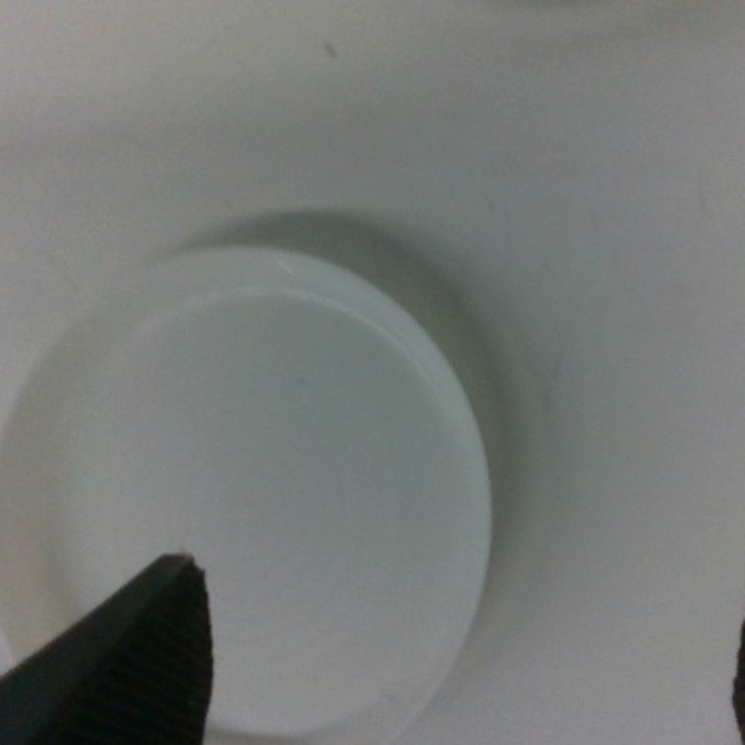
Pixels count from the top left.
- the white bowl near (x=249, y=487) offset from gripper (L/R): Left: 6.8 cm
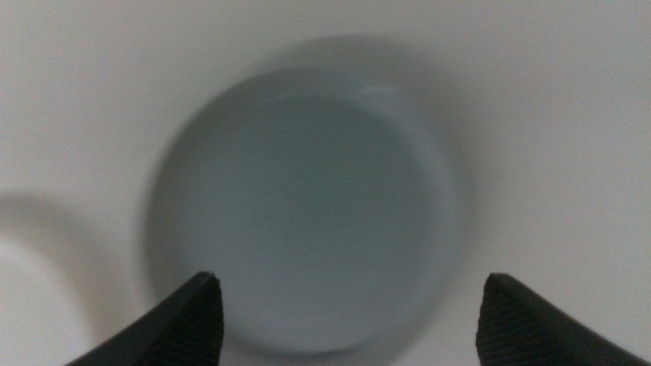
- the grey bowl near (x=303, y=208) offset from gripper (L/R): Left: 2.1 cm
